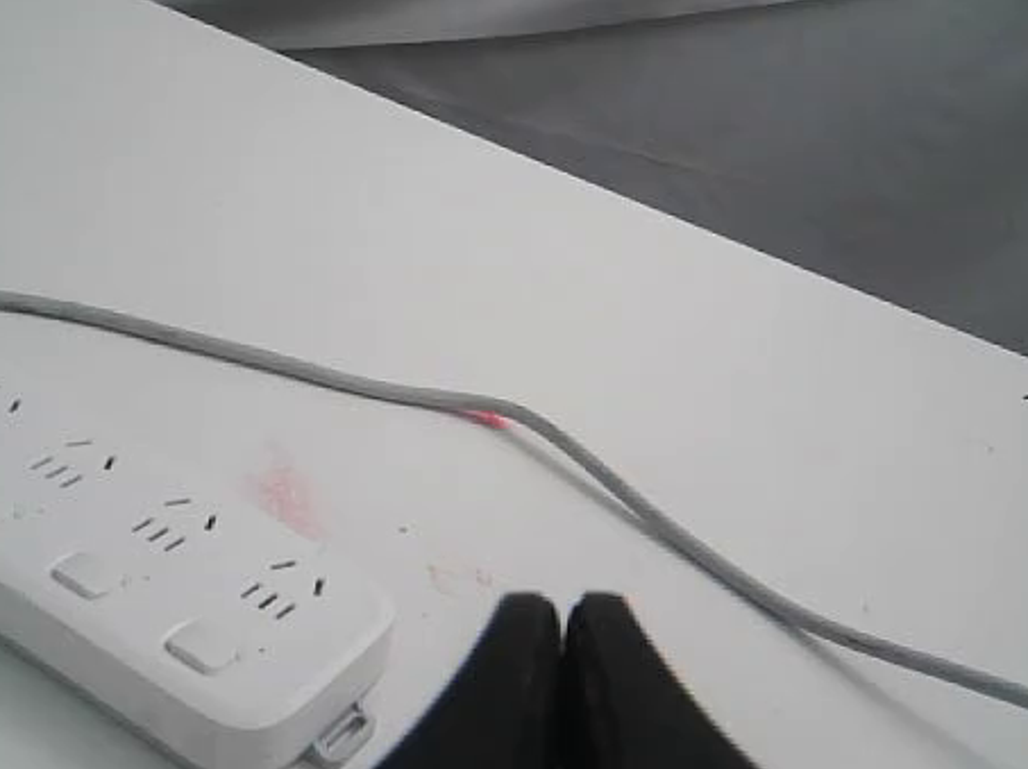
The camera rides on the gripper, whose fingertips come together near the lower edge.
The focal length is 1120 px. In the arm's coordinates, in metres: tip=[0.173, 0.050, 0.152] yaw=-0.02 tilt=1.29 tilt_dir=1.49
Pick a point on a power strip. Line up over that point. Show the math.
Power strip: pixel (96, 565)
Where the gripper would land: below the image
Error right in the image ≈ -0.097 m
Error up in the image ≈ 0.152 m
Image right, in the arm's axes = (cos(yaw), sin(yaw)) = (cos(-0.02), sin(-0.02)) = (1.000, -0.020)
Image up, in the arm's axes = (-sin(yaw), cos(yaw)) = (0.020, 1.000)
Move = error right × image right + error up × image up = -0.097 × (1.000, -0.020) + 0.152 × (0.020, 1.000) = (-0.094, 0.154) m
Target = tip + move = (0.173, 0.050) + (-0.094, 0.154) = (0.079, 0.204) m
Length of the move = √((-0.094)² + 0.154²) = 0.180 m
Lined up before the move (within 0.02 m)? 0.180 ≥ 0.02, so no
